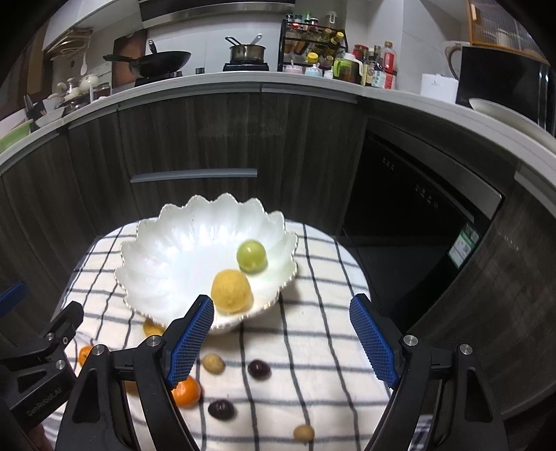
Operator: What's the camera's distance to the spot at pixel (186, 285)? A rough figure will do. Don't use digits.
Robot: thirty-two centimetres
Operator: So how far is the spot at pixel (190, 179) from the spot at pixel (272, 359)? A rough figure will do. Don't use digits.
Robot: seventy-nine centimetres
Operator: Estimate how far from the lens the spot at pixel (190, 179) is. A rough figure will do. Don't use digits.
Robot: eighty-two centimetres
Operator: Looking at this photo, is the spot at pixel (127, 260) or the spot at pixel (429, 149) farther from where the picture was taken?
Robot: the spot at pixel (429, 149)
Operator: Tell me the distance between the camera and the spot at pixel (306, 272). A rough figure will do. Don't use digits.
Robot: thirty-seven centimetres
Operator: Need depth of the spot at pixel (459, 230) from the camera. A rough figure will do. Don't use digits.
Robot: thirty-two centimetres
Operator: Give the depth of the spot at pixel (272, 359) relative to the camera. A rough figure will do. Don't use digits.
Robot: twenty-five centimetres
